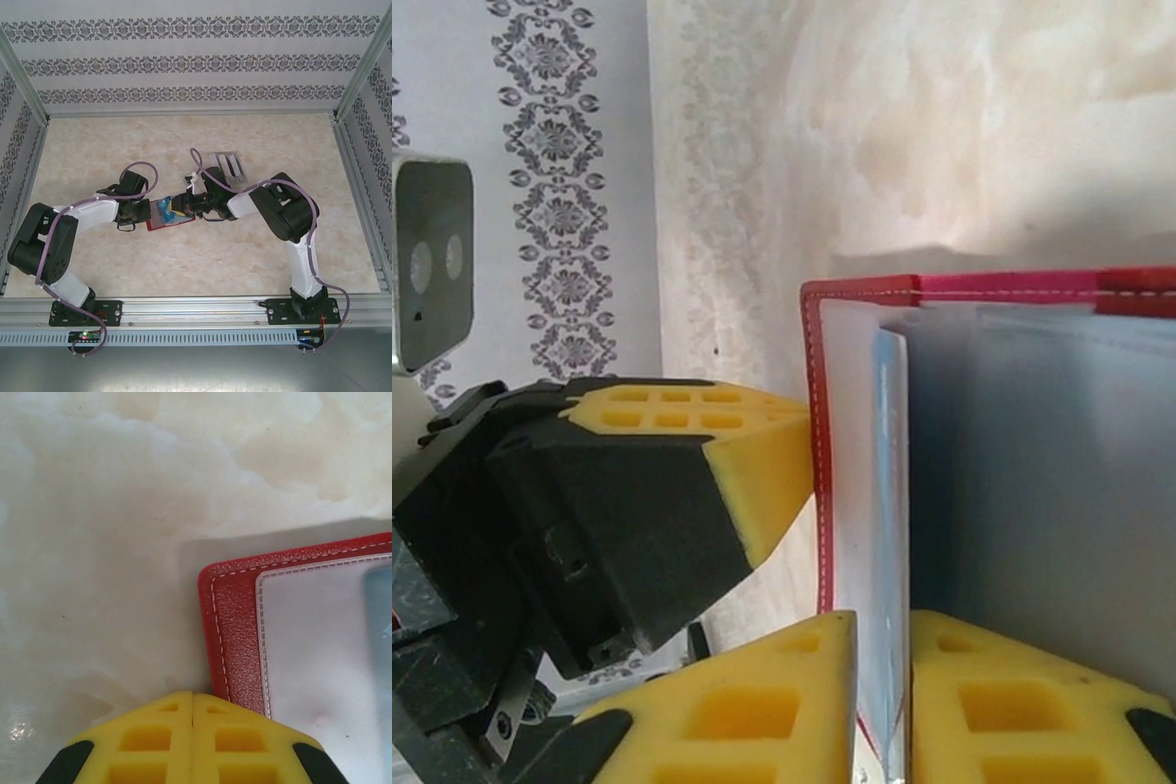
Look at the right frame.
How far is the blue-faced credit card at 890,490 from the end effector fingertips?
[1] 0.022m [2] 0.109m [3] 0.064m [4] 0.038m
[1] 0.022m
